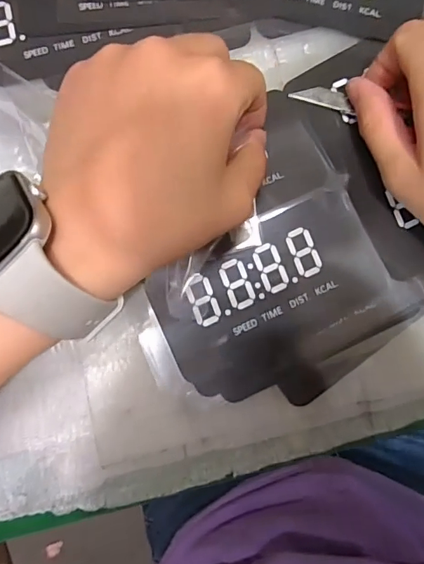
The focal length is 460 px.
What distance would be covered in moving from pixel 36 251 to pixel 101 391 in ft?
0.356

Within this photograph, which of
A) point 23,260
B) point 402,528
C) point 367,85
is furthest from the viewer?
point 402,528

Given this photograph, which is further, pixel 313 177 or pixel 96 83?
pixel 313 177

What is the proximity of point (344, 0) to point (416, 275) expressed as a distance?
0.154 metres

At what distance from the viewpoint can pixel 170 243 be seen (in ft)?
0.545

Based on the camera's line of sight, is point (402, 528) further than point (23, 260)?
Yes

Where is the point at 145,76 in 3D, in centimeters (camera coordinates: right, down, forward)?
(-2.3, -7.2, 15.3)

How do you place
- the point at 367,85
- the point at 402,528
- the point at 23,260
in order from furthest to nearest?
the point at 402,528 > the point at 367,85 > the point at 23,260

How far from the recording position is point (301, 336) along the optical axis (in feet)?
0.768

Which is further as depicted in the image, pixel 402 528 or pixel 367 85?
pixel 402 528

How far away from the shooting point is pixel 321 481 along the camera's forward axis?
1.281ft

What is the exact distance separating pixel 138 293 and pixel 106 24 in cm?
14.5

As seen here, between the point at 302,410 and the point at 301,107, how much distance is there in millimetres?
158

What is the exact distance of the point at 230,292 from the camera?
23.5 centimetres

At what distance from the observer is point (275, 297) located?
235 mm

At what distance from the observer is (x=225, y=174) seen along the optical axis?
0.572 feet

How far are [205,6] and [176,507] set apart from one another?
1.403ft

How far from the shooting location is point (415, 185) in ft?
0.647

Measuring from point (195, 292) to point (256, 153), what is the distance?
77mm

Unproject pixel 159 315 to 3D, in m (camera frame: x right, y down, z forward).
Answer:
(-0.026, 0.015, 0.235)

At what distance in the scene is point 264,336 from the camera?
0.769ft

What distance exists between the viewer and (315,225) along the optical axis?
234mm

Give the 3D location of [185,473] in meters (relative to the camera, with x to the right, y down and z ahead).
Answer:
(-0.013, 0.093, 0.243)
